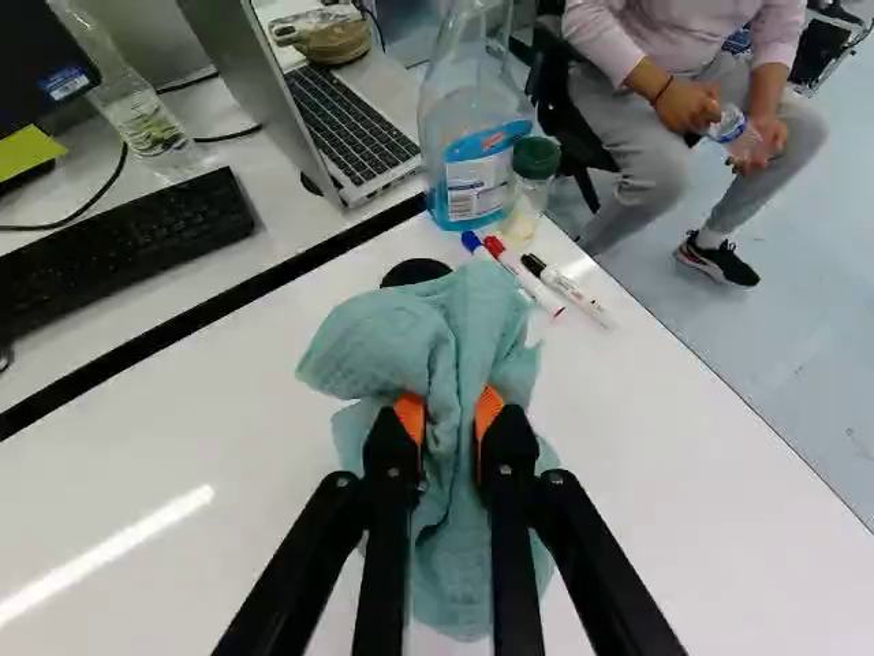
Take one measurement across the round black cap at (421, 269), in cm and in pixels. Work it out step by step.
Physical span ≈ 7.2 cm
Edges: (385, 275), (447, 266)
Span in pixels = √((447 - 385)² + (275 - 266)²) = 63 px
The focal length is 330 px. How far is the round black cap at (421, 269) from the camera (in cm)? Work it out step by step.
Depth = focal length × physical span / span in pixels = 330 × 7.2 / 63 = 37.7 cm
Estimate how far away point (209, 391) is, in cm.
31.9
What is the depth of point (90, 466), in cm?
29.0
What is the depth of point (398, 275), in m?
0.37
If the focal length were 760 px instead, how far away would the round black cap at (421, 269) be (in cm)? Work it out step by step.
Depth = focal length × physical span / span in pixels = 760 × 7.2 / 63 = 86.9 cm
